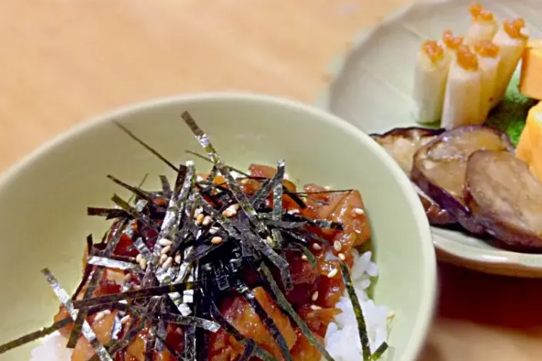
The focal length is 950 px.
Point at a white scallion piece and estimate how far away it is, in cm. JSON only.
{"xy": [509, 53], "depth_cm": 34.2}
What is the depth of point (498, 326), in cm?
29.5
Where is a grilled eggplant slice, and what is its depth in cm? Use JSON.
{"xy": [516, 204], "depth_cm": 30.8}
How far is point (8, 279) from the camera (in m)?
0.274
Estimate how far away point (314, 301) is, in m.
0.268
